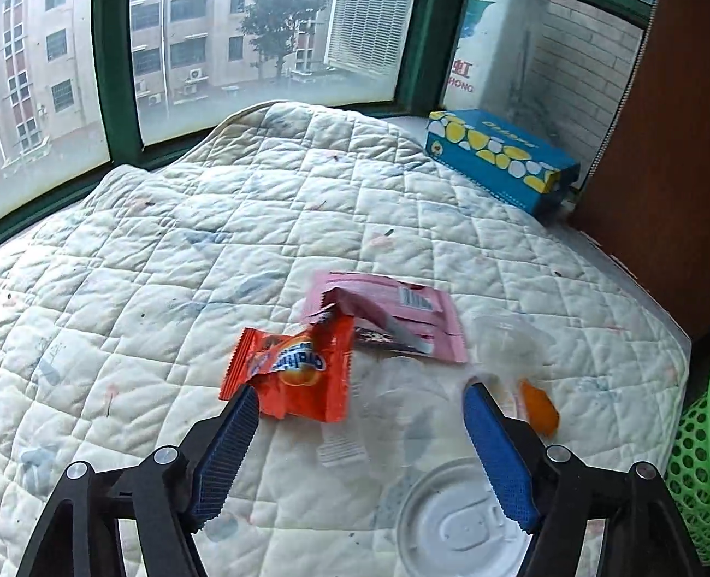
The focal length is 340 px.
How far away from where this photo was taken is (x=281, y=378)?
168 mm

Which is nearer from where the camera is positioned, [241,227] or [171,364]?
[171,364]

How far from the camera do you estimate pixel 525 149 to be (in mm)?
424

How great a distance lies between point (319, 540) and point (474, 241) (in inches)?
13.31

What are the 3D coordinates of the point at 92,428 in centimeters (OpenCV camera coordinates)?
(-19.5, 10.1, 17.6)

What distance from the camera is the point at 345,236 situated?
0.349 metres

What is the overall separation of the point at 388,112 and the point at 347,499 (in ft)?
2.389

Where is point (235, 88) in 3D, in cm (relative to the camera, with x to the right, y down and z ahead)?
(-20.6, -34.8, 48.1)

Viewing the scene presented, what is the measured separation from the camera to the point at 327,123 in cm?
50.0

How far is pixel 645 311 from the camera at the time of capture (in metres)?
0.334

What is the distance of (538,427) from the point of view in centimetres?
20.1

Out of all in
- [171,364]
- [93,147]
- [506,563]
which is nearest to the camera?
[506,563]

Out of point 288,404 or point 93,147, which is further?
point 93,147

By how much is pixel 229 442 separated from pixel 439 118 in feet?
1.736

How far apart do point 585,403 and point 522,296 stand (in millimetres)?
130

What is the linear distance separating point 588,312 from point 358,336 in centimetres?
27.3

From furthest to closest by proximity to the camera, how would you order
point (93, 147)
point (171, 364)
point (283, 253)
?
point (93, 147) > point (283, 253) > point (171, 364)

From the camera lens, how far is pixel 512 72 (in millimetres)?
772

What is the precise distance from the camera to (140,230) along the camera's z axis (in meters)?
0.318

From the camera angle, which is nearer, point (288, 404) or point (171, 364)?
point (288, 404)

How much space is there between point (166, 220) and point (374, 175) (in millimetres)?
278

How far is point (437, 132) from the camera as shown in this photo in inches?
19.27

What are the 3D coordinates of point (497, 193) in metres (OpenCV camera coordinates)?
(0.213, -0.144, 0.458)
